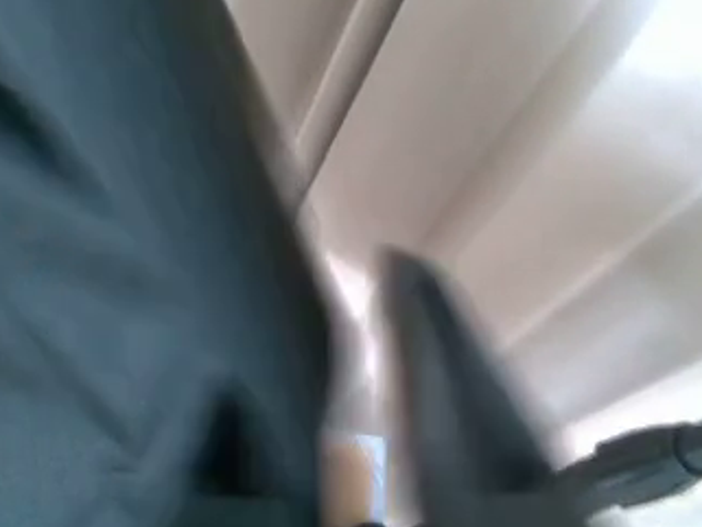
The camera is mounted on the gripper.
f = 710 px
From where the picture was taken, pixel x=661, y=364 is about 57.7 cm away.
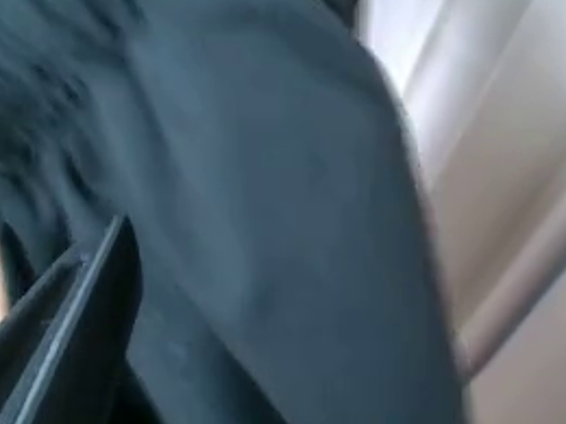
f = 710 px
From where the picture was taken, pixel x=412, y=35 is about 107.1 cm away.
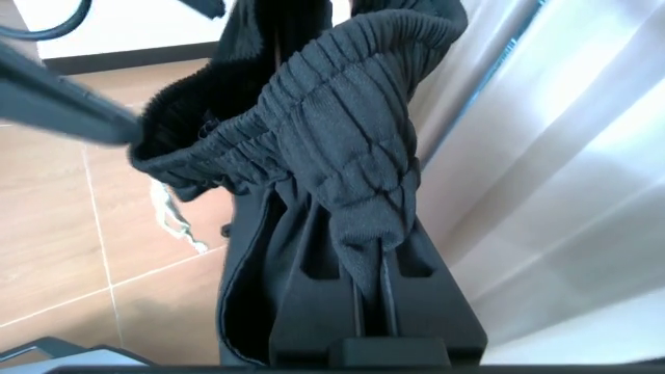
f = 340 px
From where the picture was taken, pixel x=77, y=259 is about 110.3 cm away.
